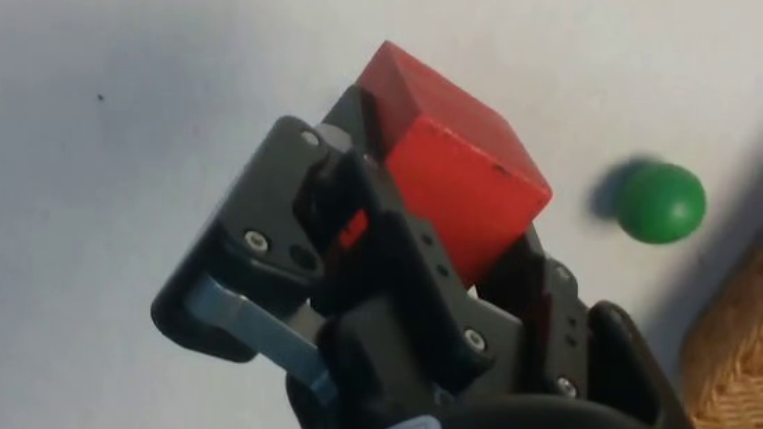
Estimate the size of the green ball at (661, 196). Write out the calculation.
Real size ≈ 4.1 cm
Endpoints: (661, 163), (661, 244)
Size in pixels = 244 - 163 = 81 px
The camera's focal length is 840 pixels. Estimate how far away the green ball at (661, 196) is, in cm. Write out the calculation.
Depth = focal length × real size / size in pixels = 840 × 4.1 / 81 = 42.5 cm
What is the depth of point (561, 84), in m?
0.41
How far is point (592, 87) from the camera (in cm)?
41.5
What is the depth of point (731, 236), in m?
0.50
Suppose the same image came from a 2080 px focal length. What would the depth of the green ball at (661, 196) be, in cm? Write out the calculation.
Depth = focal length × real size / size in pixels = 2080 × 4.1 / 81 = 105.3 cm
